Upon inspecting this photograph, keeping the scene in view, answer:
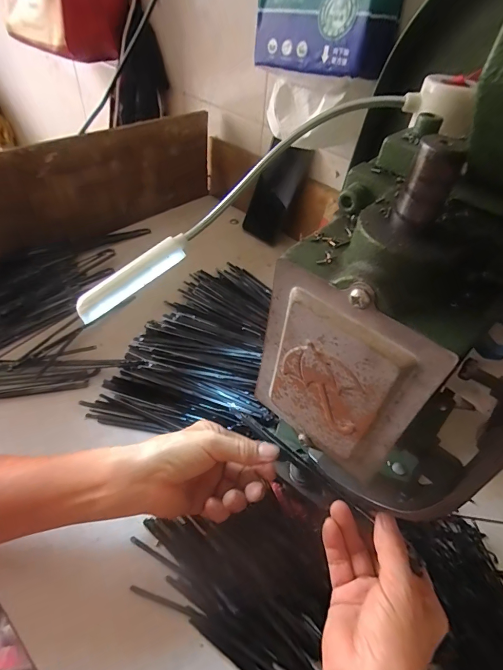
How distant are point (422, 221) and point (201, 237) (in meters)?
0.597

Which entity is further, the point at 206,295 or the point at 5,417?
the point at 206,295

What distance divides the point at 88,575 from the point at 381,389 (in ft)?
0.951

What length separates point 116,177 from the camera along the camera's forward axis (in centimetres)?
61.5

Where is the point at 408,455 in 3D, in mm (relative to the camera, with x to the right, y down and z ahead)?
(97, 74, 233)

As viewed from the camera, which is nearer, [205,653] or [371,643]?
[371,643]

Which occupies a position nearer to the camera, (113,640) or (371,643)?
(371,643)

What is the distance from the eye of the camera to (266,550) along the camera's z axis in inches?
12.74

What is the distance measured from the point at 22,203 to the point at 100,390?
306mm

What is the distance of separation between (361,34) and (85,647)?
0.624 m

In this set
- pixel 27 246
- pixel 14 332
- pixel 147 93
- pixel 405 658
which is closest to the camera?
pixel 405 658

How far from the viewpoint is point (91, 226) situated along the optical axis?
61.3cm

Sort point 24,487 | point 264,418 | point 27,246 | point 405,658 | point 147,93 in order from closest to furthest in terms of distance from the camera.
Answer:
1. point 405,658
2. point 24,487
3. point 264,418
4. point 27,246
5. point 147,93

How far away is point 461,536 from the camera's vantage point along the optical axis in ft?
1.155

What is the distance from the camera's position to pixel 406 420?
0.591ft

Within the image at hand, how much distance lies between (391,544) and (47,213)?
59.4 centimetres

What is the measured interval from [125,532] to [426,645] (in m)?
0.239

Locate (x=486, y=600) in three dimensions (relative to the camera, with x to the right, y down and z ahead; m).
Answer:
(0.194, 0.219, 0.311)

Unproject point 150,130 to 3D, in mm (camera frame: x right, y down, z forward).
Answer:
(-172, -348, 640)

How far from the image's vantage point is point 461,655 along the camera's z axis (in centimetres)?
28.5

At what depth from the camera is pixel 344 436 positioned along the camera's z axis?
211 mm

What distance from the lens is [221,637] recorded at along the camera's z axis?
28.5cm

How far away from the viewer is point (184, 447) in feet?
0.931
